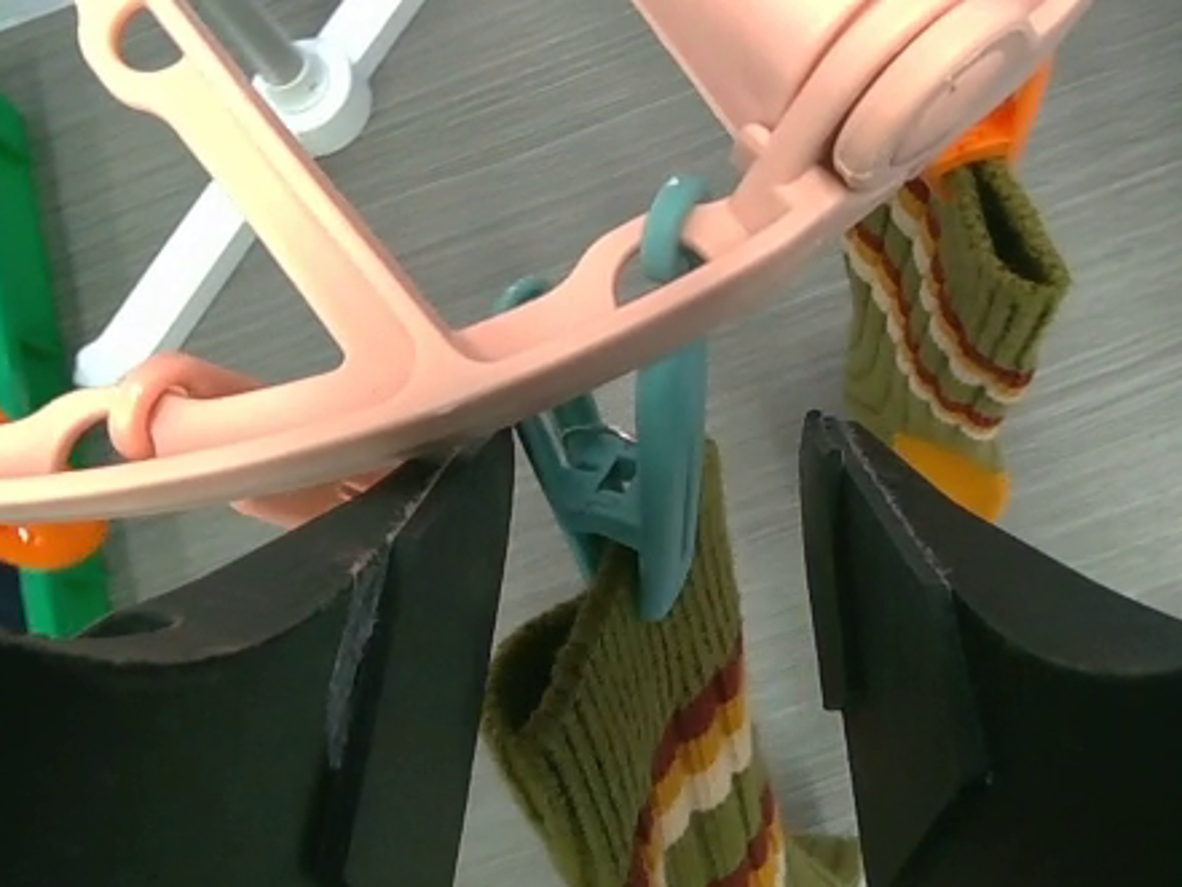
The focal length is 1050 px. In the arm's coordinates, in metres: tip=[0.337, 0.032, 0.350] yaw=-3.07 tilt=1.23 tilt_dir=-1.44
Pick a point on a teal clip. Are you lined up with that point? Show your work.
Teal clip: at (623, 489)
Going straight down, the gripper lands at: (657, 446)
Error right in the picture ≈ -0.004 m
Error up in the picture ≈ -0.007 m
Picture right, in the arm's axes = (cos(yaw), sin(yaw)) = (cos(-3.07), sin(-3.07)) = (-0.997, -0.072)
Picture up, in the arm's axes = (-sin(yaw), cos(yaw)) = (0.072, -0.997)
Move = error right * picture right + error up * picture up = -0.004 * (-0.997, -0.072) + (-0.007) * (0.072, -0.997) = (0.003, 0.007) m
New position = tip + move = (0.337, 0.032) + (0.003, 0.007) = (0.340, 0.039) m
Length of the move = sqrt(0.003^2 + 0.007^2) = 0.008 m
Lined up (within 0.02 m)? 0.008 < 0.02, so yes
